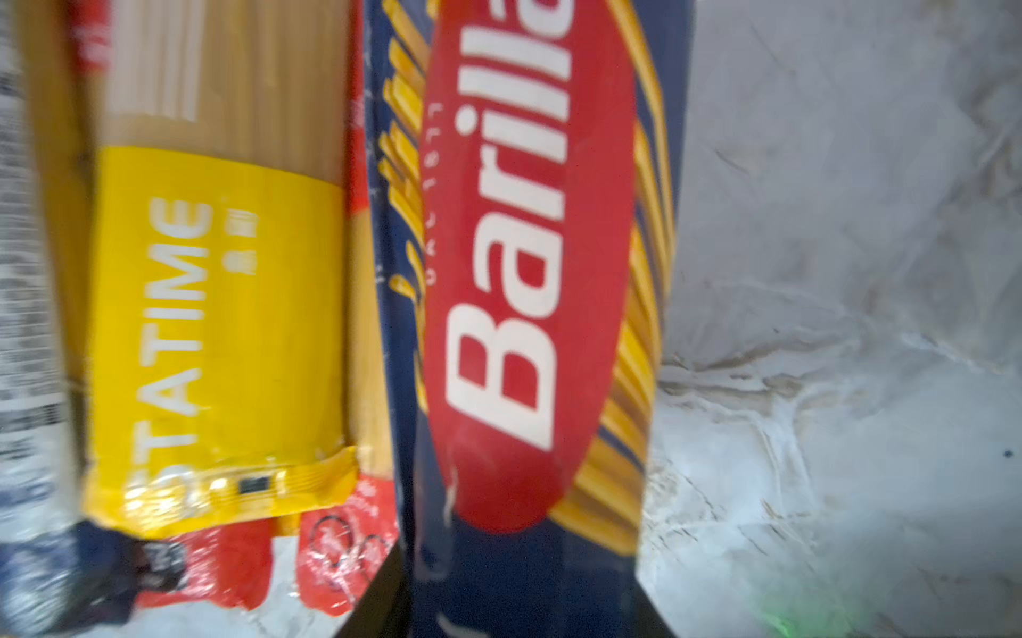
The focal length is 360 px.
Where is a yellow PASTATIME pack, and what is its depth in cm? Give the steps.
Pixel: (218, 404)
Edges: (219, 524), (229, 161)
Size in pixels = sqrt((229 - 219)^2 + (524 - 161)^2) = 363 px
True size: about 12.3 cm
Distance from the camera = focal length * true size / size in pixels = 360 * 12.3 / 363 = 12.2 cm
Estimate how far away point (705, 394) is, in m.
0.166
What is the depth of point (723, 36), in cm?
15.4
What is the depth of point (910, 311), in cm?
15.0
